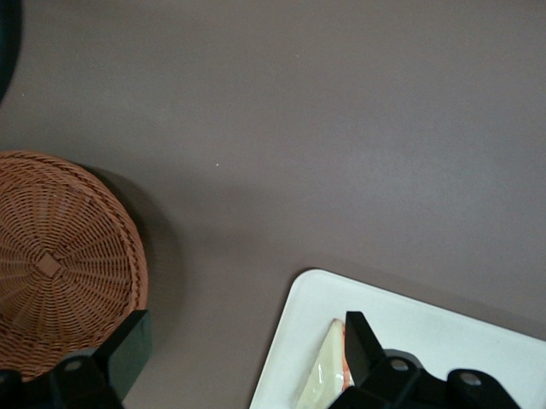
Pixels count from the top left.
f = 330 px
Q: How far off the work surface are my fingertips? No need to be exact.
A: 264mm
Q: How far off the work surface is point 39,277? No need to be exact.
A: 18mm
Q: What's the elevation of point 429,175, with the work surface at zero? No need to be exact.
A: 0mm
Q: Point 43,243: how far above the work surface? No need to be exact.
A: 16mm
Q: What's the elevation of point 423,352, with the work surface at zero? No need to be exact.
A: 0mm
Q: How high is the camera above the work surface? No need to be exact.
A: 419mm
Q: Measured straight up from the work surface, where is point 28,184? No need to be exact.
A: 17mm
